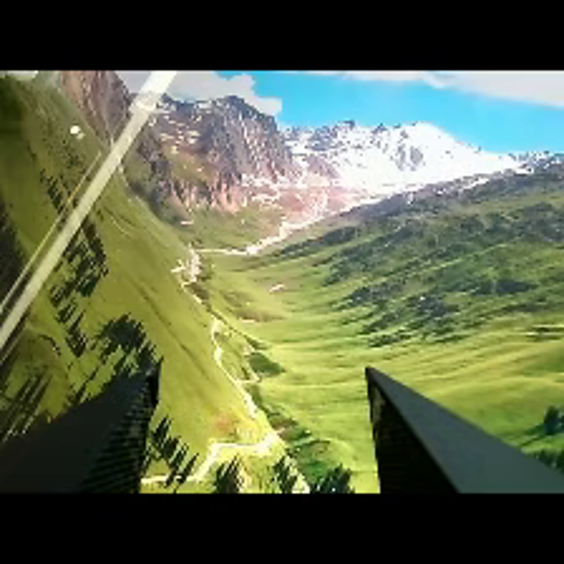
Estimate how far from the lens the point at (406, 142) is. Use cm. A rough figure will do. Close to 70 centimetres.
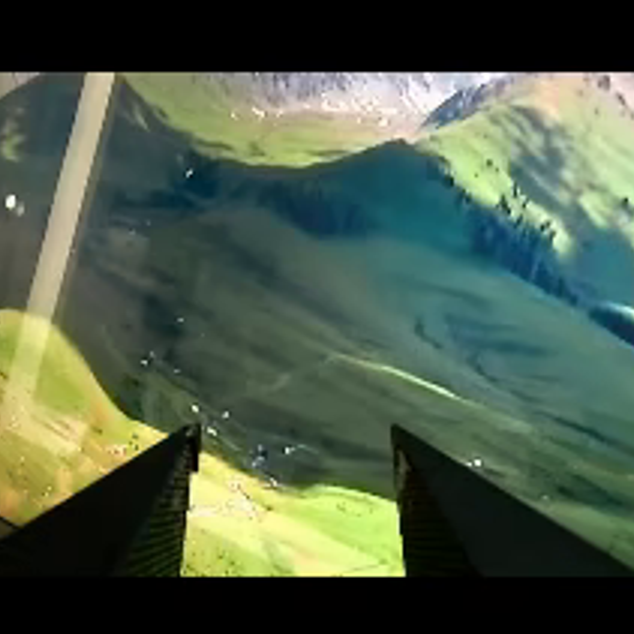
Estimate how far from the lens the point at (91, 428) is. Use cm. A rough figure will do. Close to 46 centimetres.
